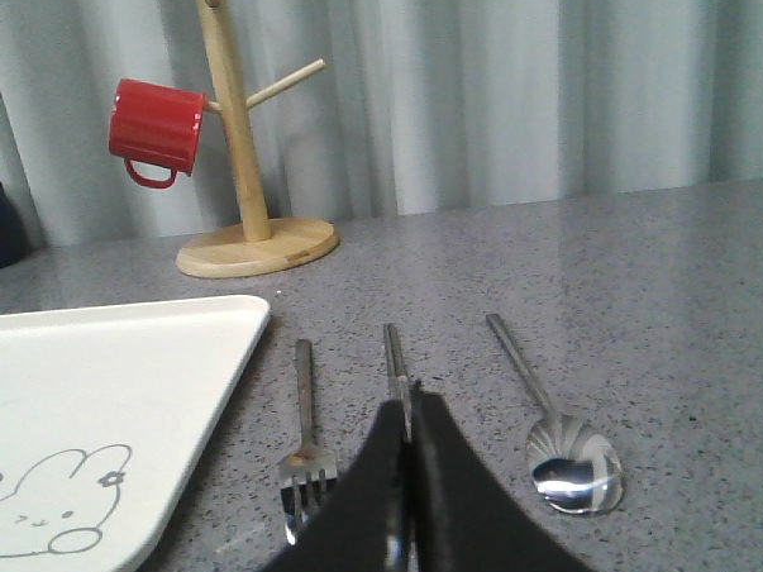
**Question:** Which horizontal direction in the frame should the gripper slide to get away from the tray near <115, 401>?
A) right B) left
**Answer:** A

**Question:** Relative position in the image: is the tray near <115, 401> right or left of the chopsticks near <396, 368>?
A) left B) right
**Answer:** A

